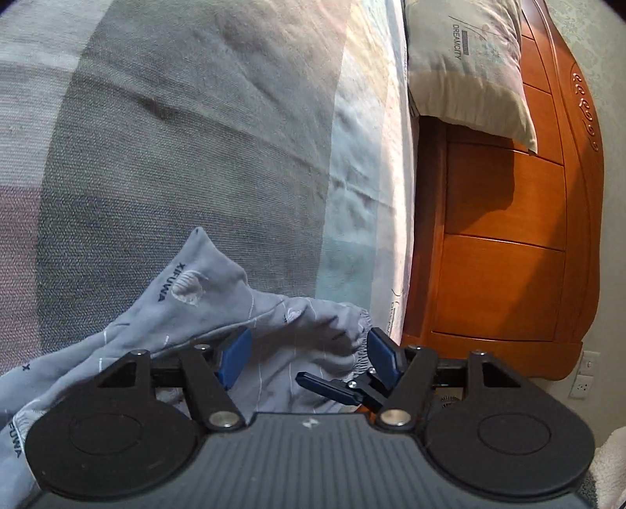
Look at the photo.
* **Euclidean distance the point at (x=405, y=242) to the orange wooden headboard located at (x=504, y=243) (inches):** 12.2
* **camera range to the garment located at (x=187, y=297) (inches):** 5.2
* **the orange wooden headboard located at (x=504, y=243) camera range (inches):** 25.2
* **line length the garment located at (x=187, y=297) to the pillow located at (x=465, y=63) (inches):** 28.2
* **the point at (x=211, y=301)–the point at (x=510, y=376) distance (inches):** 5.4
* **depth reading for the pillow located at (x=465, y=63) (inches):** 18.7
